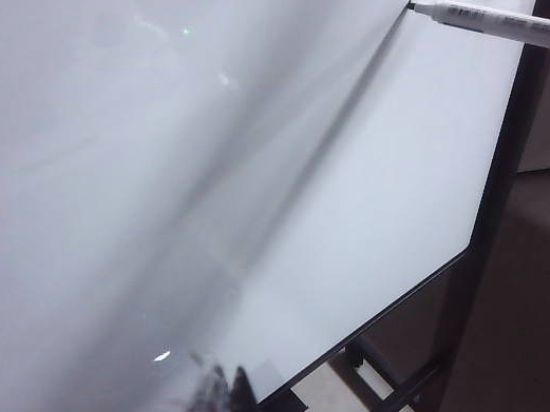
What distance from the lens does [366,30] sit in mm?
320

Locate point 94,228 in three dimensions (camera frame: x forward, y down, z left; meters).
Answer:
(0.274, 0.013, 0.103)

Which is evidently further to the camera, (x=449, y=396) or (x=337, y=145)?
(x=449, y=396)

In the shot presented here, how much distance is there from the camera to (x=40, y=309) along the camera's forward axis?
0.928 ft

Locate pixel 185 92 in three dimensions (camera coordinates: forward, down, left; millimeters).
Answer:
(261, -63, 49)

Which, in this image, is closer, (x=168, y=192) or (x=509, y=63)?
(x=168, y=192)

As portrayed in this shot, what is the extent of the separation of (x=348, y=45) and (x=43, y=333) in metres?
0.27

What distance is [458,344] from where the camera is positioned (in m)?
0.88

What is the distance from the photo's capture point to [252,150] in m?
0.32

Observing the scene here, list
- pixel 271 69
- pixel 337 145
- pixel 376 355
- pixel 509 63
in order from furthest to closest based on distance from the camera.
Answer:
pixel 376 355 > pixel 509 63 > pixel 337 145 > pixel 271 69

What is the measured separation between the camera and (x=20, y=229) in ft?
0.81

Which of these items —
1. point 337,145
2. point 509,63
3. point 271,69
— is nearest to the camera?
point 271,69

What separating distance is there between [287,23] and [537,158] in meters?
1.67

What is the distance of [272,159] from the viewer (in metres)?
0.33

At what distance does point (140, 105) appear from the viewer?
0.25 m

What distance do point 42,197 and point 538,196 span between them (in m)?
1.74

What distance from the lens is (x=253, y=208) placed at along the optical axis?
13.75 inches

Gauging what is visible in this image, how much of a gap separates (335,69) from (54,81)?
0.18m

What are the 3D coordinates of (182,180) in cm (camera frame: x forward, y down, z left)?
(29.4, -1.6, 5.7)

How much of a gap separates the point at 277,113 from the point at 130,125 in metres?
0.10

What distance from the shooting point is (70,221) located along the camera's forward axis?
0.859 ft

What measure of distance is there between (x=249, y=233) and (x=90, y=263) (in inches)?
4.71

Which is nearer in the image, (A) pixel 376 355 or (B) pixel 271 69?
(B) pixel 271 69
